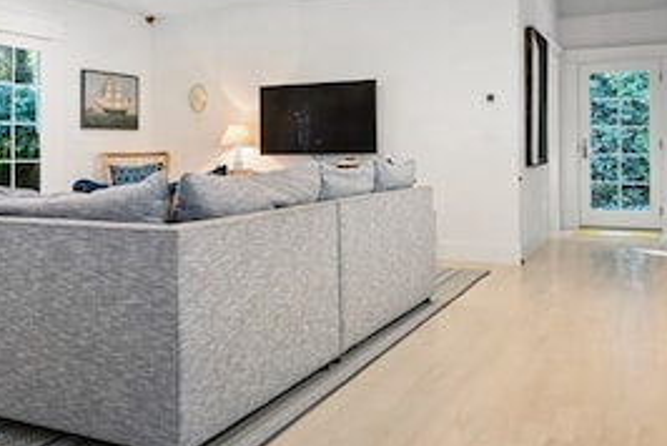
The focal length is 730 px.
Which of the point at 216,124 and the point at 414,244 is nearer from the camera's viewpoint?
the point at 414,244

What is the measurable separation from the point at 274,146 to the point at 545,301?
10.4ft

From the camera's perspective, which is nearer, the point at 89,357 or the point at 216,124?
the point at 89,357

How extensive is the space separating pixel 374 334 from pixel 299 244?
109 centimetres

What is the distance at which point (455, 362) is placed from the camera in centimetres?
339

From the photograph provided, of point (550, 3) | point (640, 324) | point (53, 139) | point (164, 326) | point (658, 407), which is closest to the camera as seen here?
point (164, 326)

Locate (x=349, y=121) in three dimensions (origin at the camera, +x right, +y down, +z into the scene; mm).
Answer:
(125, -939, 6645)

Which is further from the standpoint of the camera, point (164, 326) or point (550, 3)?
point (550, 3)

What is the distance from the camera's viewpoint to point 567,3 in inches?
321

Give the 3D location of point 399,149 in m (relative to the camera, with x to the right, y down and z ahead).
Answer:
(0.57, -0.68, 6.58)

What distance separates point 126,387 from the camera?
223 cm

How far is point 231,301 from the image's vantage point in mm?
2417

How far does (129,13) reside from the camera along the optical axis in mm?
7199

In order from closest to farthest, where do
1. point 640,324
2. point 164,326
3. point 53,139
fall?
point 164,326 → point 640,324 → point 53,139

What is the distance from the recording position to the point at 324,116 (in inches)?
265

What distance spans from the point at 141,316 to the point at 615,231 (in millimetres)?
7315

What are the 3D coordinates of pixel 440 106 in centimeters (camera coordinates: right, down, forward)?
(90, -103, 639)

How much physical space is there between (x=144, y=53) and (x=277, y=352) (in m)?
5.54

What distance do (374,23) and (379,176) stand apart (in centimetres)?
301

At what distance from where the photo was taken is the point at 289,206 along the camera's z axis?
298cm

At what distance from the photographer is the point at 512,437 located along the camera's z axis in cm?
255

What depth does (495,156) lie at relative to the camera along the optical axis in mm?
6263

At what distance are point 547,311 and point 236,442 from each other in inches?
99.0
